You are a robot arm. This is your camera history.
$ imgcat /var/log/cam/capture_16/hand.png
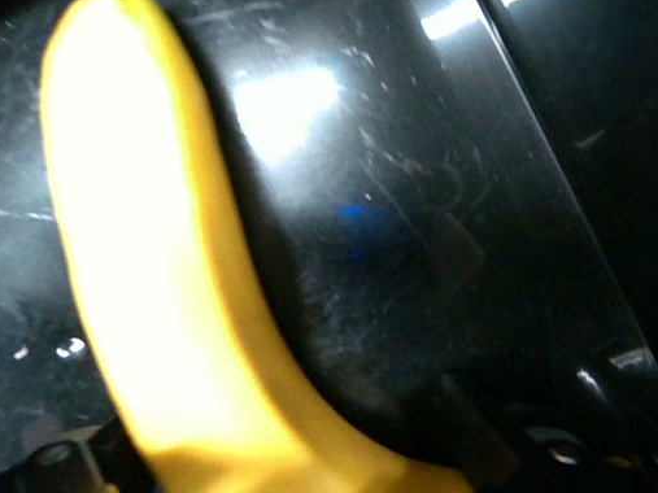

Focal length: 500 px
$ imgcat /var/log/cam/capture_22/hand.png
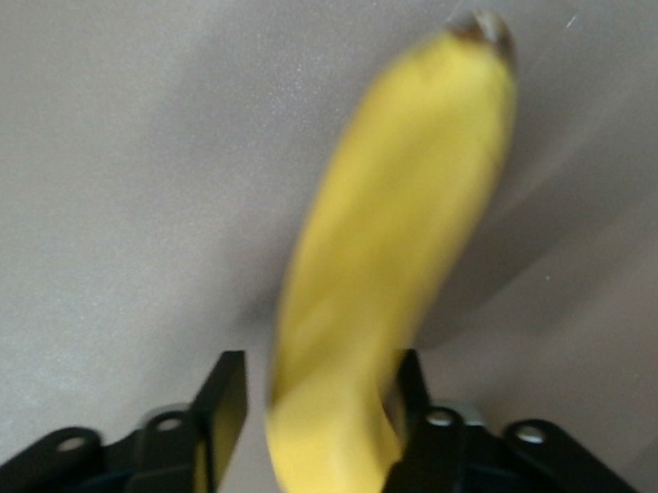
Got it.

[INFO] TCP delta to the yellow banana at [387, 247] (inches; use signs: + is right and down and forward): [0.8, -1.9, -1.1]
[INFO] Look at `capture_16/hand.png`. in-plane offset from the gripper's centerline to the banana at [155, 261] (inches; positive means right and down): [-1.5, -1.9]
